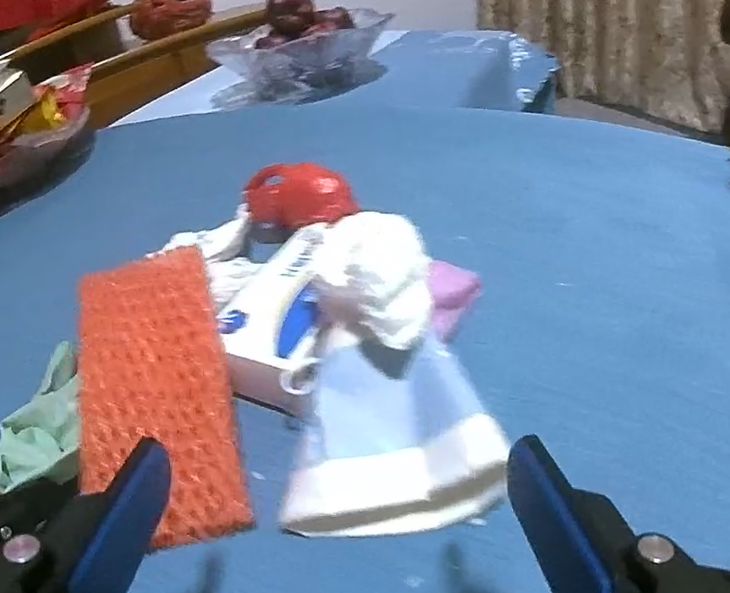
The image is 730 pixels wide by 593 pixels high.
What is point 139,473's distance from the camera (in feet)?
0.31

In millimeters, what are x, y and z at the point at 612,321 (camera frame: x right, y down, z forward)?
(129, 12, 249)

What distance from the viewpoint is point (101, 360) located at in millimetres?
209

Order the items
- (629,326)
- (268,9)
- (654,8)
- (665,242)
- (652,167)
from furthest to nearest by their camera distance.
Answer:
(654,8) > (268,9) > (652,167) > (665,242) > (629,326)

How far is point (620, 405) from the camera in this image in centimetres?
20.7

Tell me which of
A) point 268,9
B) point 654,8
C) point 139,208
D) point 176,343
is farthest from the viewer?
point 654,8

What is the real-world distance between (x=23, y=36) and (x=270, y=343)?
139.1 centimetres

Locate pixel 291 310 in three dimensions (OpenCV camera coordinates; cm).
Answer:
(-3.4, 0.7, 23.8)

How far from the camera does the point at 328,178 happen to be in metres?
0.32

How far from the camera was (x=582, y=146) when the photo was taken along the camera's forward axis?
1.288 ft

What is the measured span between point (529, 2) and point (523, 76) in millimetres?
1540

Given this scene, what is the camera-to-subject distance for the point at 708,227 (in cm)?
30.3

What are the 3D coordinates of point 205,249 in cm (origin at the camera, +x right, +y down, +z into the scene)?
(-9.6, -2.8, 30.2)

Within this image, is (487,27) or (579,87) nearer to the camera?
(579,87)

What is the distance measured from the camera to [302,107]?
54.6 cm

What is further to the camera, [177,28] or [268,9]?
[177,28]

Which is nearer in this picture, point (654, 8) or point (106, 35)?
point (106, 35)

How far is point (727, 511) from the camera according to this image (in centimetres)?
15.5

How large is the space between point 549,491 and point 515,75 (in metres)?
0.92

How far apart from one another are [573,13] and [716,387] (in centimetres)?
220.9

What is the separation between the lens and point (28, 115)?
54.5cm

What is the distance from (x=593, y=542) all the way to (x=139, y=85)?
4.639 ft

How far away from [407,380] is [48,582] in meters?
0.14
